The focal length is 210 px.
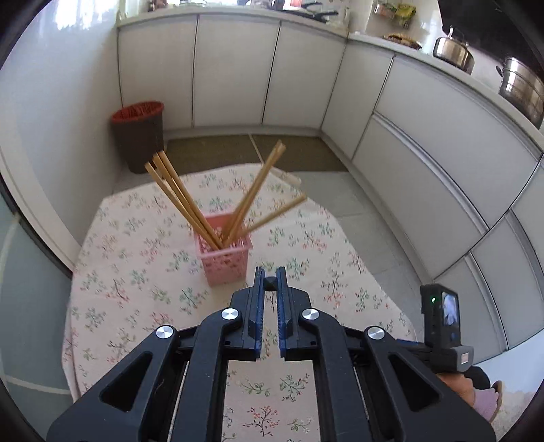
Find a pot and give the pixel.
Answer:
[520,88]

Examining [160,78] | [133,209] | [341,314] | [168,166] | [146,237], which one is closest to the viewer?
[168,166]

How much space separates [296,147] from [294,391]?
3.970 feet

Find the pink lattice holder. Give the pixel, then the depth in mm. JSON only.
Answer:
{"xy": [224, 263], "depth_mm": 300}

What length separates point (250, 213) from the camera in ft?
1.510

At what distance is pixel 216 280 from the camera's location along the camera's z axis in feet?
1.089

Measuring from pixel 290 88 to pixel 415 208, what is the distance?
2.942ft

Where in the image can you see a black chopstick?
(271, 283)

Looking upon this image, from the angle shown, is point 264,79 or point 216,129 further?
point 216,129

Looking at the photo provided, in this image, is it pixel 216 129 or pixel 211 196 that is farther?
pixel 216 129

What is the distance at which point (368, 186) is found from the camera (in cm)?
99.1

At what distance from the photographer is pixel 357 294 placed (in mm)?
371

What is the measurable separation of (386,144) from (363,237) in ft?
1.417

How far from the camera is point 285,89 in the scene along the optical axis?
1007 millimetres

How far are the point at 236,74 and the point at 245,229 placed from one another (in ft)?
3.173

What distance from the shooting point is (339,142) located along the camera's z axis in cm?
112.2

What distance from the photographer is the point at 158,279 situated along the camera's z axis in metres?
0.325

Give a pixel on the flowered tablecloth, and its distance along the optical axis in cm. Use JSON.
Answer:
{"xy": [135, 272], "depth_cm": 32.3}

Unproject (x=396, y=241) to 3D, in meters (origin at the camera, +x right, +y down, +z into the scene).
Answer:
(0.583, 0.089, 0.853)

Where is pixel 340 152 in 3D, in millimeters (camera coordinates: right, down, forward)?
(416, -420, 1170)

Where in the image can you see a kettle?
(454, 49)

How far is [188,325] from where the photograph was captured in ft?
0.944
